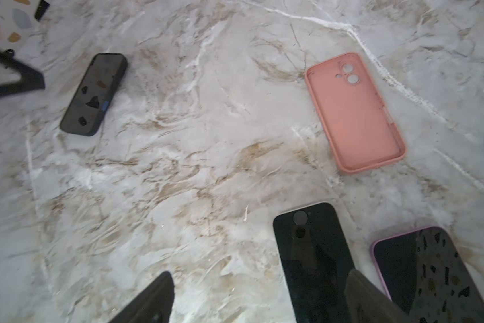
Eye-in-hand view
Q: If the bare black phone seen at <311, 262> is tapped gently on its left side as the camera sees it, so it shifts a bit, are the purple-rimmed phone seen at <430, 277> and the bare black phone seen at <311, 262> further apart or closer together afterwards?
A: closer together
Q: For someone facing the camera, would it be right to tell them the purple-rimmed phone seen at <430, 277> is on their right compared to the bare black phone seen at <311, 262>?
A: no
